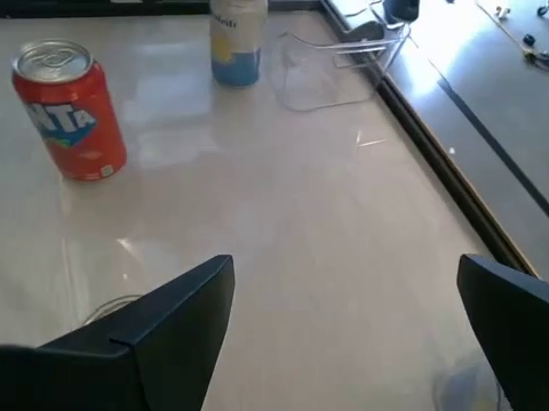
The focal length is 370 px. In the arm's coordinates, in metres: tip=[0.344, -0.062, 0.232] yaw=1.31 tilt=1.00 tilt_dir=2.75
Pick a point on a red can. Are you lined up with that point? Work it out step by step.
Red can: at (58, 78)
Where the gripper would land if lowered straight down: (270, 399)
Gap right in the picture ≈ -0.190 m
Gap up in the picture ≈ 0.195 m
Picture right, in the arm's axes = (cos(yaw), sin(yaw)) = (cos(1.31), sin(1.31)) = (0.258, 0.966)
Picture up, in the arm's axes = (-sin(yaw), cos(yaw)) = (-0.966, 0.258)
Move = gap right × picture right + gap up × picture up = -0.190 × (0.258, 0.966) + 0.195 × (-0.966, 0.258) = (-0.237, -0.133) m
Goal = tip + move = (0.344, -0.062) + (-0.237, -0.133) = (0.107, -0.195) m
Length of the move = √((-0.237)² + (-0.133)²) = 0.272 m
Lined up (within 0.02 m)? 0.272 ≥ 0.02, so no
